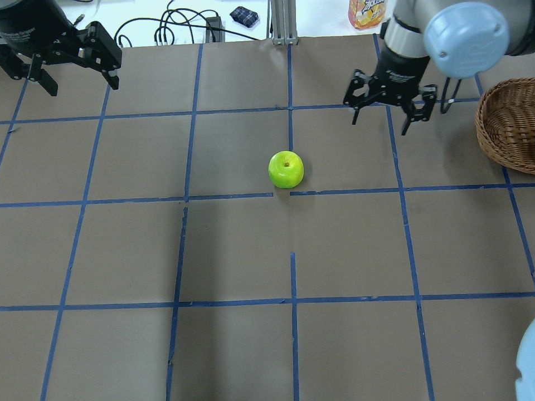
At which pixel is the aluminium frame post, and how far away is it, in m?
(284, 29), 1.023 m
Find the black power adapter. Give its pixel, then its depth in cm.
(215, 28), 117.9 cm
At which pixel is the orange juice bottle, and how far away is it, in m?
(363, 14), 1.152 m
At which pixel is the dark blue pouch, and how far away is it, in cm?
(247, 18), 121.0 cm
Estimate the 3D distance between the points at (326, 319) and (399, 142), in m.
0.45
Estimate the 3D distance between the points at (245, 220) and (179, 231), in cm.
14.8
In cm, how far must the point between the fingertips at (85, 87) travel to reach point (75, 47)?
9.4
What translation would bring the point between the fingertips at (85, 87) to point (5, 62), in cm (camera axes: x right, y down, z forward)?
-6.5, -1.0, -7.3
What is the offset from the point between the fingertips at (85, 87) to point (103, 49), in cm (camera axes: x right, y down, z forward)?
6.4, -2.4, -7.9
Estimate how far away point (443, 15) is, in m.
0.41
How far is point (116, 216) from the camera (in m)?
0.89
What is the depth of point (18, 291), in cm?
82.8
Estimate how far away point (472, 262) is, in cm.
80.0
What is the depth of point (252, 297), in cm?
79.2
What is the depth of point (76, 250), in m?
0.86
